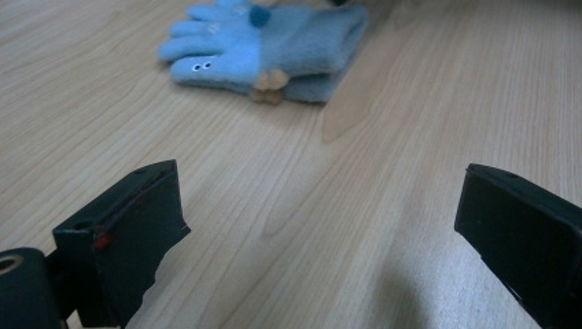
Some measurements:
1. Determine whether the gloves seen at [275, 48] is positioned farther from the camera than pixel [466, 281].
Yes
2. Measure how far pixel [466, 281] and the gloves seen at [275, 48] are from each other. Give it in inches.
About 5.7 inches apart.
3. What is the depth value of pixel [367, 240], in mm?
123 millimetres, roughly.
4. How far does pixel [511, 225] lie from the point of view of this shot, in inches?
I'd say 2.8 inches.
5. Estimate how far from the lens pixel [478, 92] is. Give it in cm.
It's about 17.7 centimetres away.
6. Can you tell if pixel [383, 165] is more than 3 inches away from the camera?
Yes
